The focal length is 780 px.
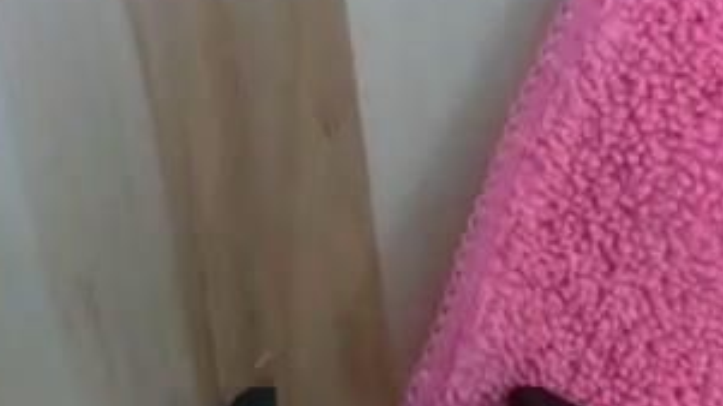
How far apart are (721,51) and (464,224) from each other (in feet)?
0.125

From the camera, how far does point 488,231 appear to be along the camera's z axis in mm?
101

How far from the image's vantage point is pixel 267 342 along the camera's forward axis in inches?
3.96

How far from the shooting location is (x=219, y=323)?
0.099m

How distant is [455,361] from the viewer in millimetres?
102

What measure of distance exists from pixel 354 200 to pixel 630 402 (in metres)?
0.048

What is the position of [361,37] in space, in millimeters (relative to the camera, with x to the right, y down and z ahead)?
(0, -20, 97)

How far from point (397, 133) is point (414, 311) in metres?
0.024

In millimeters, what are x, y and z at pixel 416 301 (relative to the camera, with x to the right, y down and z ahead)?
(7, 13, 103)

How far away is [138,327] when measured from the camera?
0.319 ft

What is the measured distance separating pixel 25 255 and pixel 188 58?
31mm

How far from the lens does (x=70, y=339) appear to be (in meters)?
0.096

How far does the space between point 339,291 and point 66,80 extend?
4.2 cm

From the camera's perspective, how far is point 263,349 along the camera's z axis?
101 mm

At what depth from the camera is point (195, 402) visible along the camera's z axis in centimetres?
10.0

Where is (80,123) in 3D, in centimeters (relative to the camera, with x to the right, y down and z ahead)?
(-3.4, -0.9, 9.2)

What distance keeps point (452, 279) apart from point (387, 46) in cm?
3.1

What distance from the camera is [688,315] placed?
0.107m
